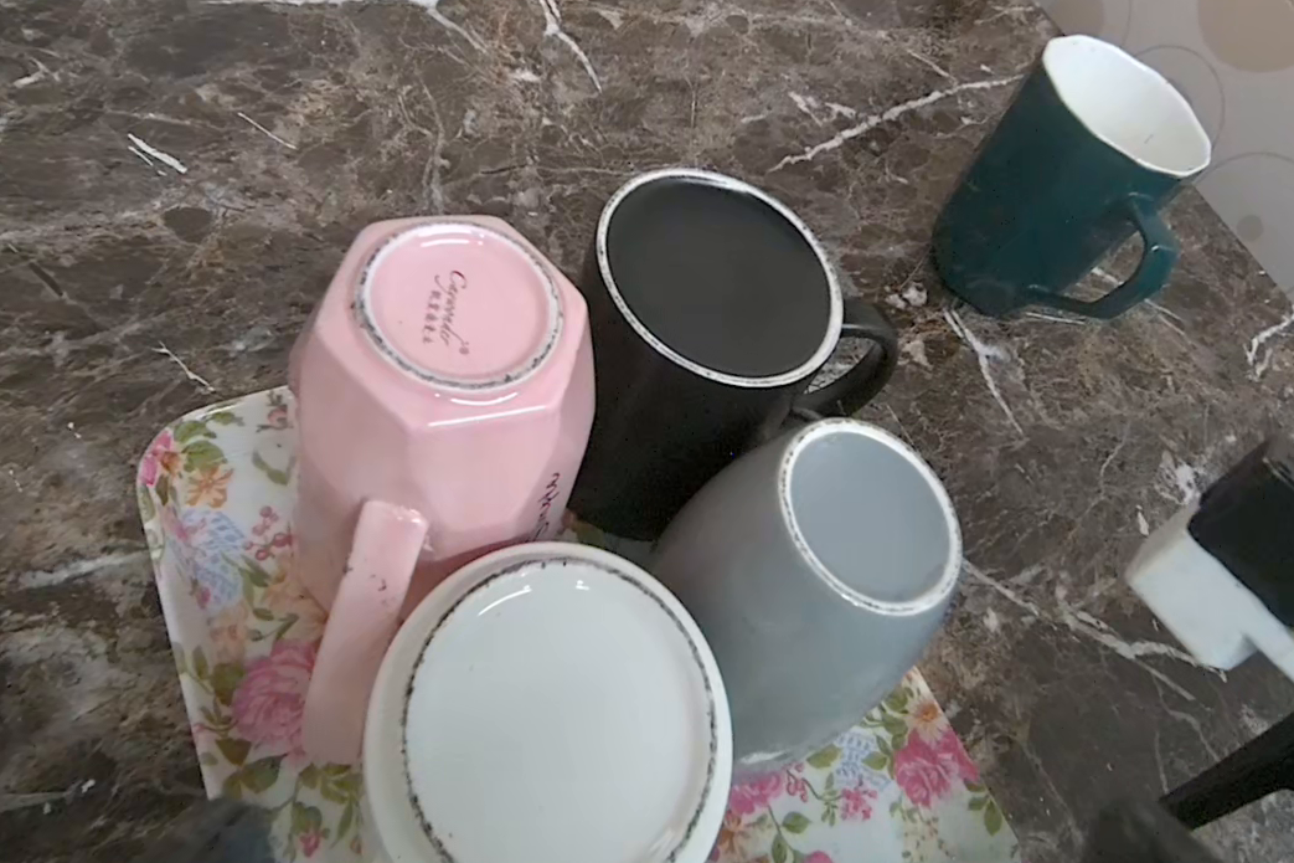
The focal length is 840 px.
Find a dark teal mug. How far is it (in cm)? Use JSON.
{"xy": [1099, 143], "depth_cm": 34.6}
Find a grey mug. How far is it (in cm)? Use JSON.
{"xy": [810, 556], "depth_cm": 20.1}
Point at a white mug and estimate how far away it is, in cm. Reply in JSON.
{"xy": [546, 754], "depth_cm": 17.9}
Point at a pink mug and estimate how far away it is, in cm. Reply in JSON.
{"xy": [438, 370], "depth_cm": 18.7}
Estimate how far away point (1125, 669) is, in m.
0.35
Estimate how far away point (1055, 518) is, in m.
0.38
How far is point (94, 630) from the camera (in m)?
0.24
